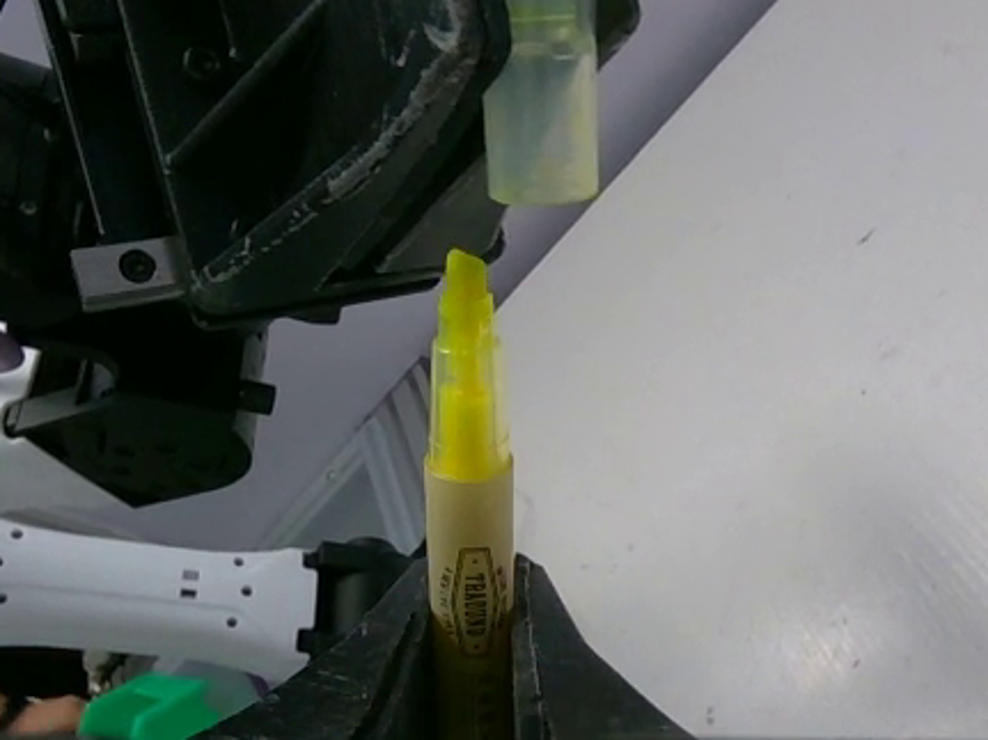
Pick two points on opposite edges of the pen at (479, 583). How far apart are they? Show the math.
Physical size: about 1.0 cm
Edge pixels: (429, 583), (510, 583)
Size in the image = 510 - 429 = 81 px
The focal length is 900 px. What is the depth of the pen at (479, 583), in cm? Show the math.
Depth = focal length * physical size / size in the image = 900 * 1.0 / 81 = 11.1 cm
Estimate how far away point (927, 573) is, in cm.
42.3
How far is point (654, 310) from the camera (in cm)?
61.4
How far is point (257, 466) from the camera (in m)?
0.810
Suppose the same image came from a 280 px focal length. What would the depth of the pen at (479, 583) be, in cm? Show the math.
Depth = focal length * physical size / size in the image = 280 * 1.0 / 81 = 3.5 cm
